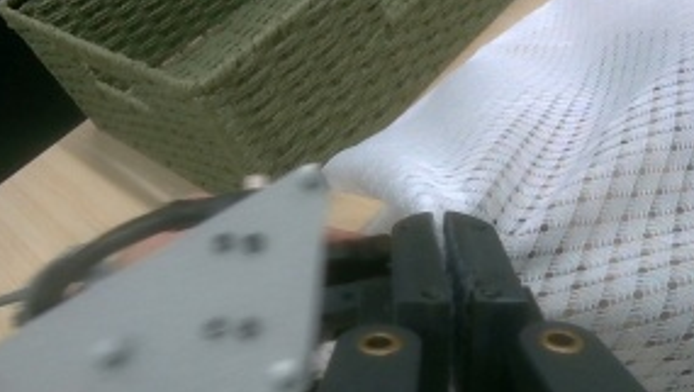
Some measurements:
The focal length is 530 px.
[request] distance from camera to the spot at pixel (91, 198)? A rough figure will do.
[reply] 17 inches
[request] Report the depth value at the spot at pixel (142, 152). A rough figure will do.
[reply] 18 inches
[request] How far do you reckon the spot at pixel (137, 371) is from the spot at pixel (495, 339)? A rough figure will do.
[reply] 3 inches
[request] For this image, determine the depth of the spot at pixel (137, 371). A rough figure will do.
[reply] 4 inches
[request] Which of the spot at pixel (230, 64) and the spot at pixel (120, 334) is at the front, depth-wise?
[reply] The spot at pixel (120, 334)
[request] Camera-to-spot at pixel (93, 149) range? A rough figure will do.
[reply] 19 inches
[request] How far is the spot at pixel (495, 339) from where the picture was taken? A rough figure will do.
[reply] 3 inches
[request] What distance is there between the spot at pixel (230, 64) and the spot at pixel (91, 198)? A rough figure will do.
[reply] 9 inches
